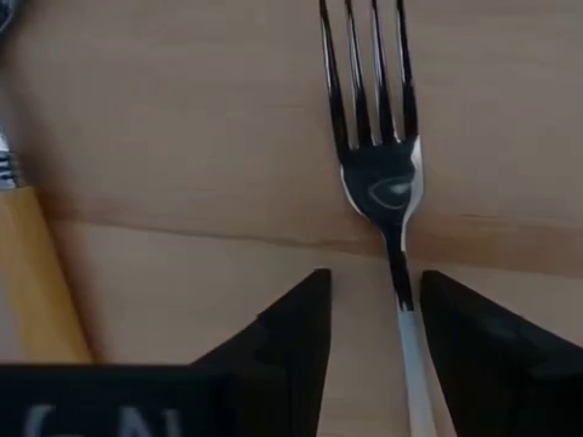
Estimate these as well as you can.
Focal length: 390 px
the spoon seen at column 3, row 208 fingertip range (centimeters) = 9.7
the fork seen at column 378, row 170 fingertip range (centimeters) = 3.4
